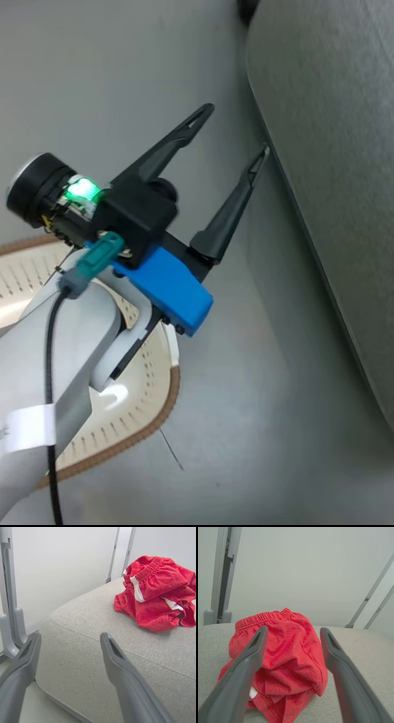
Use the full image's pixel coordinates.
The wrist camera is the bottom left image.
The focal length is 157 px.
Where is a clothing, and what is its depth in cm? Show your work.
Location: (156, 592)
Edge pixels: (152, 631), (162, 557)
Apparent size = sqrt((162 - 152)**2 + (631 - 557)**2) = 75 px
Real size ~ 15.7 cm
Depth = focal length * real size / apparent size = 157 * 15.7 / 75 = 32.9 cm
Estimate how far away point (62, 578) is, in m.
0.871
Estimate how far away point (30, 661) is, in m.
0.081
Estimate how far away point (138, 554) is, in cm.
132.9
